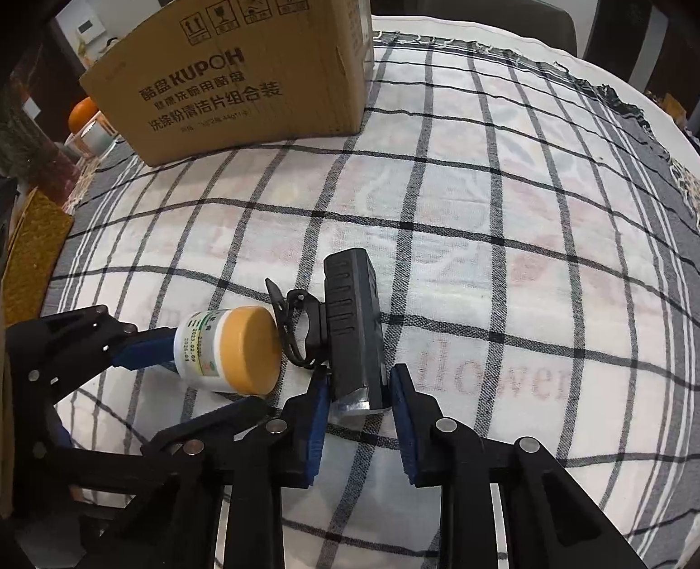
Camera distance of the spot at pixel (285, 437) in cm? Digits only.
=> 7.1
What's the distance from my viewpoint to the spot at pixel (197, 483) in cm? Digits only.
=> 5.0
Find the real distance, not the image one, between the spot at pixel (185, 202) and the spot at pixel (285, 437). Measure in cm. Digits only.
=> 20.2
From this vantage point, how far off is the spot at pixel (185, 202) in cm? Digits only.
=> 19.3
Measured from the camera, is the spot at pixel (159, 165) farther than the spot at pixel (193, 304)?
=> yes
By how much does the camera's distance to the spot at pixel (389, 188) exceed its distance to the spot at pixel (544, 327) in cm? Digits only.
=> 4.5
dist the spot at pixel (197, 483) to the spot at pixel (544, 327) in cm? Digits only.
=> 16.0
